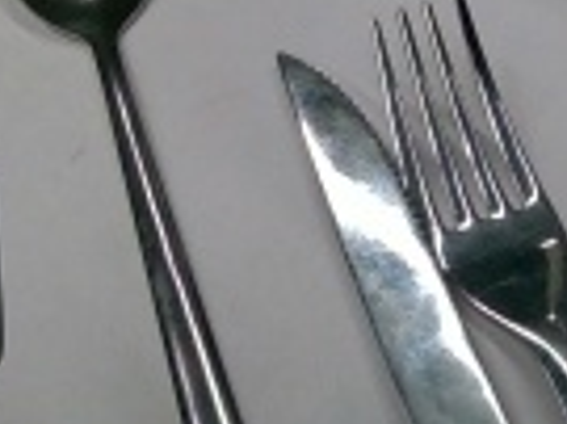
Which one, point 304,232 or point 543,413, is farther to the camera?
point 304,232

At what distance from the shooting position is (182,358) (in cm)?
15.3

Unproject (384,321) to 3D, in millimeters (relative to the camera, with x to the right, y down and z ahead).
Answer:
(17, 18, 152)

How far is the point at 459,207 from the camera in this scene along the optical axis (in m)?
0.164

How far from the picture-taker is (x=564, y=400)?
0.140m

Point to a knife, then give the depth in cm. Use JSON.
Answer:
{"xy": [401, 295], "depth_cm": 15.4}

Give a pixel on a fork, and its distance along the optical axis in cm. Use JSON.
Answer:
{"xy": [493, 220], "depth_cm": 16.1}

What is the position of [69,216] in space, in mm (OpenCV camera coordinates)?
(-40, 0, 174)

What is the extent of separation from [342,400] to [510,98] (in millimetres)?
71

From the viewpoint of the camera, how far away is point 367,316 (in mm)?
154

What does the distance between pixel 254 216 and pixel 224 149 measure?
18 mm

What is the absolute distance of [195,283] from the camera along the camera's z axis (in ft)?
0.533

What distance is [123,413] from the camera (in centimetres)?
15.0

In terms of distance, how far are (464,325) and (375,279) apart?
0.055ft

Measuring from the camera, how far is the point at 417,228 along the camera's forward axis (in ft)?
0.528

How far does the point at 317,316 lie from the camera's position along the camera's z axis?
0.511ft

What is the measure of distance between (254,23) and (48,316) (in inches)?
3.08
